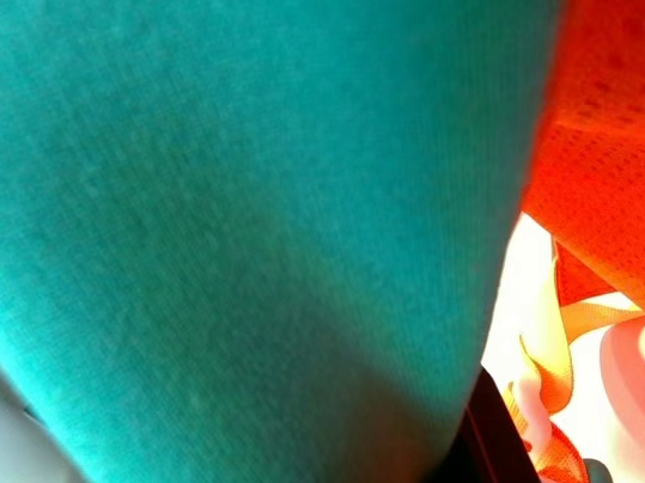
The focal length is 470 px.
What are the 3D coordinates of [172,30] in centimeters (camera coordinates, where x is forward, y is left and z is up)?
(4.9, 1.6, 2.3)

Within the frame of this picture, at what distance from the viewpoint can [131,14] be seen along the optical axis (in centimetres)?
4.8

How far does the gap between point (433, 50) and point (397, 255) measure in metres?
0.024

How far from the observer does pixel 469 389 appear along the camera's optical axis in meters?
0.065

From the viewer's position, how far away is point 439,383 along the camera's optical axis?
0.206 feet

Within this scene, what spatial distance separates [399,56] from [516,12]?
15 millimetres

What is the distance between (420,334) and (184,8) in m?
0.047

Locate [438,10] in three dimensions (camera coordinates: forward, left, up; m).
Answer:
(0.052, -0.013, 0.025)

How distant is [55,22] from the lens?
4.7cm

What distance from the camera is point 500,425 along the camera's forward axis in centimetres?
6.7

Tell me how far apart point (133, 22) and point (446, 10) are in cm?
3.4

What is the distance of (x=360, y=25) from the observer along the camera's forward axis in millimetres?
51

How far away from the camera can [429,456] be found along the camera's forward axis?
0.214 feet

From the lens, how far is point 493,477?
61 millimetres

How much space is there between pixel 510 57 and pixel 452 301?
3.0 centimetres

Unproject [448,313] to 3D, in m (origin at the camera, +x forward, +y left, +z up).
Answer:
(0.060, -0.016, -0.009)

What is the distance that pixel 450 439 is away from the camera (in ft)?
0.209
